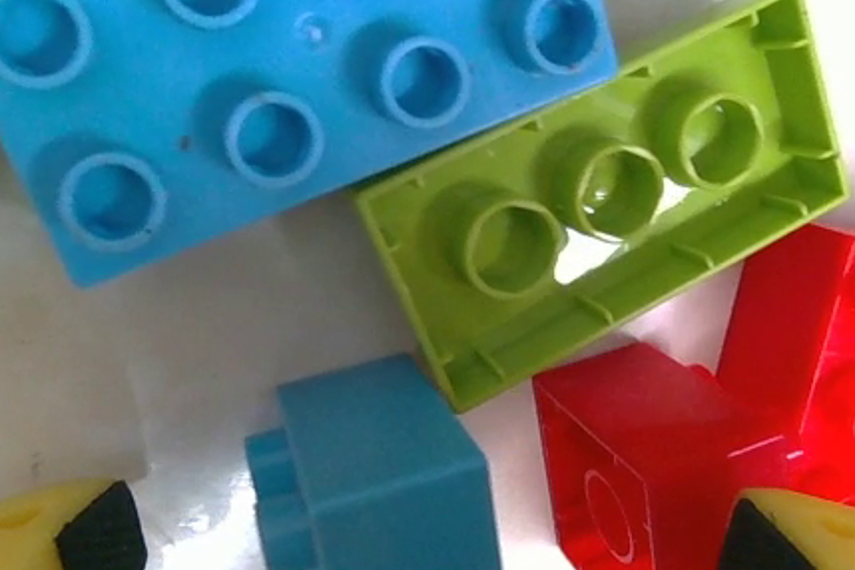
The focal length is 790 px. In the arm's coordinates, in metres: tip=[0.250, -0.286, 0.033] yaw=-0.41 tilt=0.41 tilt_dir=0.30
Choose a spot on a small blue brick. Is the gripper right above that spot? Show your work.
Small blue brick: pixel (387, 531)
Spot straight below the gripper: (430, 524)
Error right in the image: about -0.008 m
Error up in the image: about 0.006 m
Image right, in the arm's axes = (cos(yaw), sin(yaw)) = (cos(-0.41), sin(-0.41)) = (0.917, -0.399)
Image up, in the arm's axes = (-sin(yaw), cos(yaw)) = (0.399, 0.917)
Move = error right * image right + error up * image up = -0.008 * (0.917, -0.399) + 0.006 * (0.399, 0.917) = (-0.005, 0.009) m
New position = tip + move = (0.250, -0.286) + (-0.005, 0.009) = (0.245, -0.277) m
Distance to move = sqrt((-0.005)^2 + 0.009^2) = 0.010 m
Lined up (within 0.02 m)? 0.010 < 0.02, so yes
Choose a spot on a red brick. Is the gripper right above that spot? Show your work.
Red brick: pixel (656, 501)
Spot straight below the gripper: (430, 524)
Error right in the image: about 0.024 m
Error up in the image: about 0.005 m
Image right, in the arm's axes = (cos(yaw), sin(yaw)) = (cos(-0.41), sin(-0.41)) = (0.917, -0.399)
Image up, in the arm's axes = (-sin(yaw), cos(yaw)) = (0.399, 0.917)
Move = error right * image right + error up * image up = 0.024 * (0.917, -0.399) + 0.005 * (0.399, 0.917) = (0.024, -0.005) m
New position = tip + move = (0.250, -0.286) + (0.024, -0.005) = (0.274, -0.291) m
Distance to move = sqrt(0.024^2 + (-0.005)^2) = 0.025 m
Lined up (within 0.02 m)? 0.025 >= 0.02, so no
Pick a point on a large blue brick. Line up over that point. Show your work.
Large blue brick: pixel (278, 32)
Spot straight below the gripper: (430, 524)
Error right in the image: about -0.017 m
Error up in the image: about 0.056 m
Image right, in the arm's axes = (cos(yaw), sin(yaw)) = (cos(-0.41), sin(-0.41)) = (0.917, -0.399)
Image up, in the arm's axes = (-sin(yaw), cos(yaw)) = (0.399, 0.917)
Move = error right * image right + error up * image up = -0.017 * (0.917, -0.399) + 0.056 * (0.399, 0.917) = (0.007, 0.058) m
New position = tip + move = (0.250, -0.286) + (0.007, 0.058) = (0.257, -0.228) m
Distance to move = sqrt(0.007^2 + 0.058^2) = 0.058 m
Lined up before the move (within 0.02 m)? 0.058 >= 0.02, so no
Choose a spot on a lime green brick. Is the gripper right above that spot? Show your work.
Lime green brick: pixel (606, 222)
Spot straight below the gripper: (430, 524)
Error right in the image: about 0.028 m
Error up in the image: about 0.034 m
Image right, in the arm's axes = (cos(yaw), sin(yaw)) = (cos(-0.41), sin(-0.41)) = (0.917, -0.399)
Image up, in the arm's axes = (-sin(yaw), cos(yaw)) = (0.399, 0.917)
Move = error right * image right + error up * image up = 0.028 * (0.917, -0.399) + 0.034 * (0.399, 0.917) = (0.039, 0.020) m
New position = tip + move = (0.250, -0.286) + (0.039, 0.020) = (0.289, -0.266) m
Distance to move = sqrt(0.039^2 + 0.020^2) = 0.044 m
Lined up (within 0.02 m)? 0.044 >= 0.02, so no
